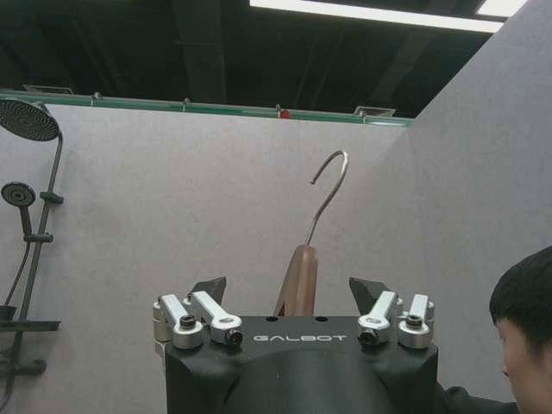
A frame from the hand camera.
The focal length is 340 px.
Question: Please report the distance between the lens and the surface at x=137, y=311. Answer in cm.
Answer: 147.2 centimetres.

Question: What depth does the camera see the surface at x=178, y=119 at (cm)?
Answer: 177.1 centimetres.

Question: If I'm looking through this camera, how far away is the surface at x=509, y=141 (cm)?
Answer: 120.5 centimetres.

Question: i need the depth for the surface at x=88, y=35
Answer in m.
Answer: 3.663 metres.

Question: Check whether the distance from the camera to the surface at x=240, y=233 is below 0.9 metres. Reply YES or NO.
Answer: NO.

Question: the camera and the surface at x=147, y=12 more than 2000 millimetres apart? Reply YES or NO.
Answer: YES.

